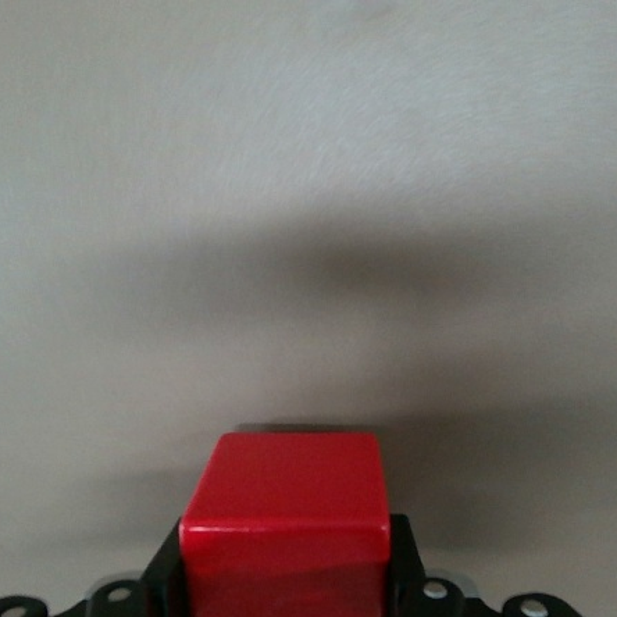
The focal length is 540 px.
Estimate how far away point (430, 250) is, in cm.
15.7
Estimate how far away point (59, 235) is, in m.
0.166
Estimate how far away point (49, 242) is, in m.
0.166
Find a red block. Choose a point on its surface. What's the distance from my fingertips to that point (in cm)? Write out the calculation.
Where the fingertips would meet: pixel (291, 543), depth ≈ 16.4 cm
Red block: pixel (285, 521), depth ≈ 12.4 cm
Ahead = object depth − fingertip depth = 12.4 − 16.4 = -4.0 cm
Right of the fingertips ≈ 0.1 cm
Down from the fingertips ≈ -2.0 cm
Distance = √(ahead² + right² + down²) = √((-4.0)² + 0.1² + (-2.0)²) = 4.5 cm
